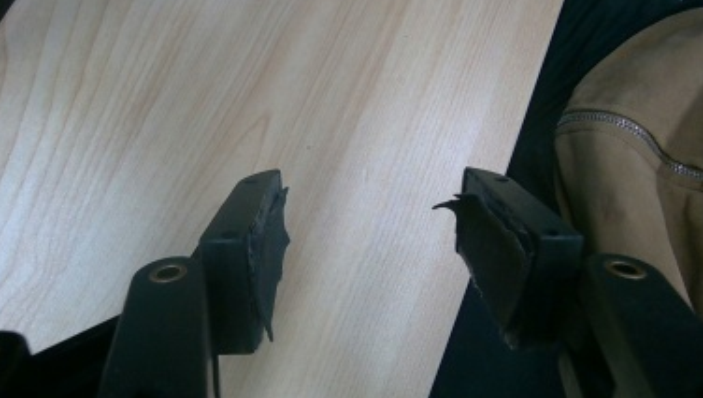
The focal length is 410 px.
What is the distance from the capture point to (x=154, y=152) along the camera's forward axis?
0.185 meters

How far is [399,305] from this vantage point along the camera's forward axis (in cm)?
19.7

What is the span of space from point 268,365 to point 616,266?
15.3cm

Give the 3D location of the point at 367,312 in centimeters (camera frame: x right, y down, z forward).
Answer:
(0.8, 5.5, 19.4)

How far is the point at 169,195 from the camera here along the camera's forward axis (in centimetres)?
18.4

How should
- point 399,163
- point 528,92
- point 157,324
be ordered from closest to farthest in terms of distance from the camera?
point 157,324 → point 399,163 → point 528,92

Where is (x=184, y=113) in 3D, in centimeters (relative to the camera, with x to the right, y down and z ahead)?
(-7.9, -4.1, 19.0)

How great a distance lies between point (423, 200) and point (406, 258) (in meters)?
0.031

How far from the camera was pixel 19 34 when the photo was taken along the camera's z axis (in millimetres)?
181

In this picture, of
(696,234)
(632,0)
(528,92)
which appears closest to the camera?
(528,92)

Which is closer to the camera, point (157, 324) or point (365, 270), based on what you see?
point (157, 324)

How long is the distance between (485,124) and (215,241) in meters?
0.181

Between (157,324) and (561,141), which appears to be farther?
(561,141)

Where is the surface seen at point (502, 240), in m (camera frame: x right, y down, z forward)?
(0.032, 0.009, 0.086)

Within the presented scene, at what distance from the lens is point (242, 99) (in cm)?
19.7

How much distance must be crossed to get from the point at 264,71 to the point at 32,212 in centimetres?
12.1

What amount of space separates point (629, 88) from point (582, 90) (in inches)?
1.42

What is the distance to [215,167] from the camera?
7.47 inches

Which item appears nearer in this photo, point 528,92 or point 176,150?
point 176,150

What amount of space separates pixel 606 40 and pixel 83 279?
16.00 inches

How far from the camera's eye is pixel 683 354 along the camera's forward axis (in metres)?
0.054

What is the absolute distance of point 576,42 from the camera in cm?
34.3

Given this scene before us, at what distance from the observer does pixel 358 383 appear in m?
0.188
